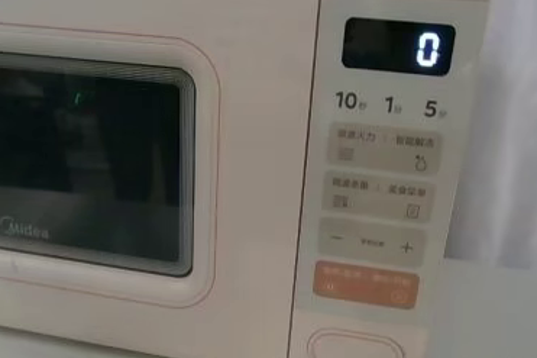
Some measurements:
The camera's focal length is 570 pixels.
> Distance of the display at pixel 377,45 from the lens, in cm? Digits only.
27.9
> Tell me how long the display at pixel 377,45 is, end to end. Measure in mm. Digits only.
52
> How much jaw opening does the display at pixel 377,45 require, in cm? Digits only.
2.4
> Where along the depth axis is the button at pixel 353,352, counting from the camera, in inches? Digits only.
13.5
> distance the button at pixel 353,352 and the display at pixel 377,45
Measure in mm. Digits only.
176
